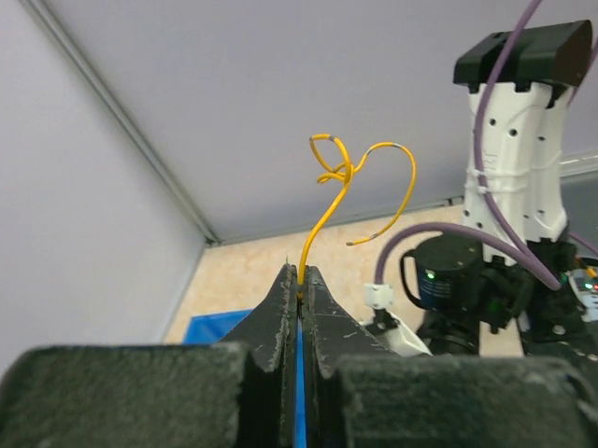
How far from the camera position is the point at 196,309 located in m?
0.933

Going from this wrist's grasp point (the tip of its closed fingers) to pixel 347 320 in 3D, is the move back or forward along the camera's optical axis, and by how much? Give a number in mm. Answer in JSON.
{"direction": "back", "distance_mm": 56}

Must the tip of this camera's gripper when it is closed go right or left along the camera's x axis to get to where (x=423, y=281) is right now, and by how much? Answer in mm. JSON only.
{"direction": "right", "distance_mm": 114}

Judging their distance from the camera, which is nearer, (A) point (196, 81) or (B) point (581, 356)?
(B) point (581, 356)

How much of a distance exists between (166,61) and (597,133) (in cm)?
85.6

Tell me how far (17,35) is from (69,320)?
21.11 inches

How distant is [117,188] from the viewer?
0.895m

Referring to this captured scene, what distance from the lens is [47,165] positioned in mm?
750

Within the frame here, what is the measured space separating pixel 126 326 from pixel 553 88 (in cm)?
85.0

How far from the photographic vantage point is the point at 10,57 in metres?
0.719

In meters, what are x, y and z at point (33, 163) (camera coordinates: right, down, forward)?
(-0.481, -0.109, 0.725)

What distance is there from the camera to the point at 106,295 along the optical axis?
82.4 centimetres

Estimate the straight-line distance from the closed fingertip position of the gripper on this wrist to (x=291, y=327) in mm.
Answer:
57

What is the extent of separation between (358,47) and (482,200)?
1.462 feet

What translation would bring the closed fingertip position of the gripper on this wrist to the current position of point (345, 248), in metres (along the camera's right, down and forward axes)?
(0.101, 0.035, 0.736)

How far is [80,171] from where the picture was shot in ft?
2.673

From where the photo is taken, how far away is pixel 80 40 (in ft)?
2.694

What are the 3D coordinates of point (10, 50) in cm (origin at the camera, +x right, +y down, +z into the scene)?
(-51.9, -31.2, 72.1)

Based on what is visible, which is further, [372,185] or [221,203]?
[221,203]

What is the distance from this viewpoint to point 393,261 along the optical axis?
0.805 meters

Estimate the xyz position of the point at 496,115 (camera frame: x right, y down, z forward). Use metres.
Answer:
(0.192, -0.105, 0.388)

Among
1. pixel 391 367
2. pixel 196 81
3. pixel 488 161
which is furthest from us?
pixel 196 81

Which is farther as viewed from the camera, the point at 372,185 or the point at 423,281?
the point at 372,185

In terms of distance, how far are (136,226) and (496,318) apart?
30.64 inches

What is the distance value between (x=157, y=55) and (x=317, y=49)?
0.328m

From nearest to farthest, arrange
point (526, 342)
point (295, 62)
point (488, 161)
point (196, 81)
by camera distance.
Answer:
point (488, 161) → point (526, 342) → point (295, 62) → point (196, 81)

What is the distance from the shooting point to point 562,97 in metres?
0.409
